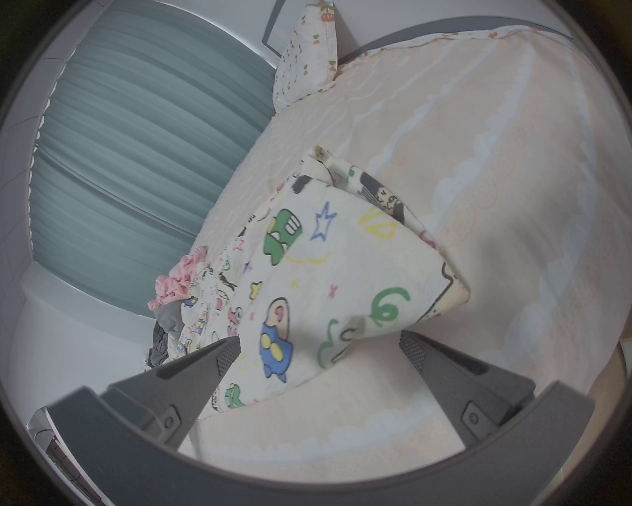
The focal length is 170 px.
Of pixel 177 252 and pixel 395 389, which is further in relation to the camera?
pixel 177 252

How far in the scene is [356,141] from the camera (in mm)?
173

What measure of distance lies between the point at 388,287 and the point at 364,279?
0.043ft

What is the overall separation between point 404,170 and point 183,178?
1.717m

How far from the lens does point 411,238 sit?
0.078 meters

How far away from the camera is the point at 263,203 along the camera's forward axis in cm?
29.0

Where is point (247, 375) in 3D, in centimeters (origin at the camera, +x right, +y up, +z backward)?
(-6.0, -10.8, -12.5)

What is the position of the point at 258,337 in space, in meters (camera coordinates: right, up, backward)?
(-0.046, -0.068, -0.125)

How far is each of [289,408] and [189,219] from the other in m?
1.818

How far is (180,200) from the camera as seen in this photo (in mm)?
1264

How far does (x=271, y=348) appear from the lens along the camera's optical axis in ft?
0.368

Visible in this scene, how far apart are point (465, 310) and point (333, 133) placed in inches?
10.43

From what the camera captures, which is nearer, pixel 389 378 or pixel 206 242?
pixel 389 378

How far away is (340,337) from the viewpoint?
0.275 ft

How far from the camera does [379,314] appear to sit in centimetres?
7.6

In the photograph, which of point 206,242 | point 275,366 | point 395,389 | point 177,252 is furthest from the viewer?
point 177,252

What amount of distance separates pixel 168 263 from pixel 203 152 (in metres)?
1.240

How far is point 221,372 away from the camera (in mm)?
69

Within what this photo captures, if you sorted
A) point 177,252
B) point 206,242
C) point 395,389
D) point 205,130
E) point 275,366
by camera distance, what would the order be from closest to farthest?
point 395,389
point 275,366
point 206,242
point 205,130
point 177,252

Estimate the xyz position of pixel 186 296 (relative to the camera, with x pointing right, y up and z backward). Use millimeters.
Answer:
(-436, -145, -481)

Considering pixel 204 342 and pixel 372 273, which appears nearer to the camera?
pixel 372 273

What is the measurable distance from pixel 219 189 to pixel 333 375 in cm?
168.2

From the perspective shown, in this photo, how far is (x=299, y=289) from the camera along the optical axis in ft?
0.359
